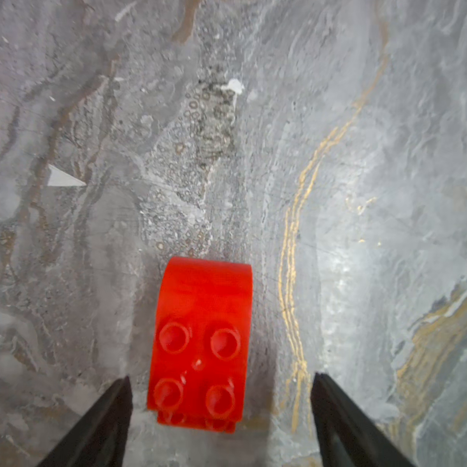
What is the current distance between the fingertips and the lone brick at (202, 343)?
2.2 centimeters.
